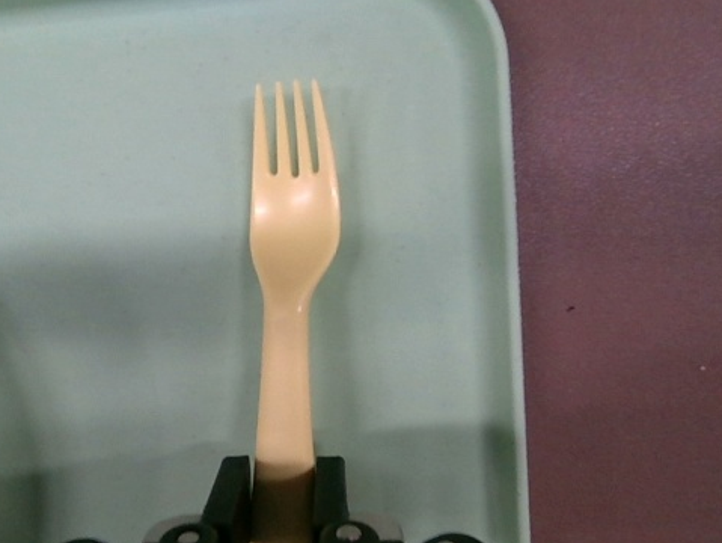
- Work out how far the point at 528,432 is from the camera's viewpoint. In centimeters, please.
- 16.8cm or so.
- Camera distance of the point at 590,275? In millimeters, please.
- The depth is 164mm.
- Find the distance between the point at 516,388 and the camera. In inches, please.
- I'd say 6.1in.
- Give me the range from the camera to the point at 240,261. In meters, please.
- Looks like 0.162m.
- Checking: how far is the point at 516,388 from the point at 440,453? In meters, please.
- It comes to 0.030m.
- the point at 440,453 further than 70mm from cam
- Yes.
